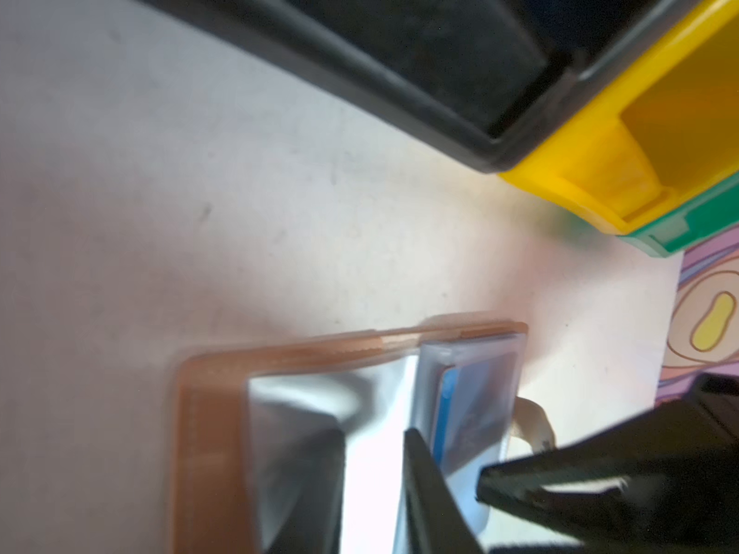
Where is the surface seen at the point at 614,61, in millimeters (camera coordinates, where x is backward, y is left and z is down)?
(-62, -50, -41)

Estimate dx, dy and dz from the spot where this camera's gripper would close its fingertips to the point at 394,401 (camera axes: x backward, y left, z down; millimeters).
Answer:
(-19, -9, -7)

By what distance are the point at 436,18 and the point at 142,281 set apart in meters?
0.072

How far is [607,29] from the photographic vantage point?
6.0 cm

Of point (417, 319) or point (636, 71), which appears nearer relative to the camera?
point (636, 71)

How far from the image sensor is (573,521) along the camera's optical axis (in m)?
0.119

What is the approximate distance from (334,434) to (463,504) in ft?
0.267

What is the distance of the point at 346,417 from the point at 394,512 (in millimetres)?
53

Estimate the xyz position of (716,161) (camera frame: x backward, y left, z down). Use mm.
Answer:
(-129, -148, -46)

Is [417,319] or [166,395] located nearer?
[166,395]

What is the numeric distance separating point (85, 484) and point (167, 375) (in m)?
0.023

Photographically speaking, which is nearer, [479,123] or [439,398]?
[479,123]

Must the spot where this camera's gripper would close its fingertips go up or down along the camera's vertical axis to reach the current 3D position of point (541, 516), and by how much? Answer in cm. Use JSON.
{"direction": "down", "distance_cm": 3.5}

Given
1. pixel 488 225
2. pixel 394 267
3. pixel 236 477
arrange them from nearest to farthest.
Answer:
pixel 236 477 → pixel 394 267 → pixel 488 225

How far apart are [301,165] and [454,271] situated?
0.074 meters

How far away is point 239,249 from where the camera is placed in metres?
0.074

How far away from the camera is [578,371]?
0.801 ft

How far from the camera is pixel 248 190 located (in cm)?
7.2

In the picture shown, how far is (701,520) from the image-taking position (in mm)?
111

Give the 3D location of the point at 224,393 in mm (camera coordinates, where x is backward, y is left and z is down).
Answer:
(-77, 36, 27)

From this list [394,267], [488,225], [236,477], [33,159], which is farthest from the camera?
[488,225]

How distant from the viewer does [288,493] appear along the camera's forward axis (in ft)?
0.301

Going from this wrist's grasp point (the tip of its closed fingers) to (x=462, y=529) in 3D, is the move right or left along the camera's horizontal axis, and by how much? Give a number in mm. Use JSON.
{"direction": "right", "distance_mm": 18}

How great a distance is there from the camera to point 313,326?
0.090 meters

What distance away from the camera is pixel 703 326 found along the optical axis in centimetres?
50.2

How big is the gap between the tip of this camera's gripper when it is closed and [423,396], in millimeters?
30

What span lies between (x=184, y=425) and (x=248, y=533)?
0.037m
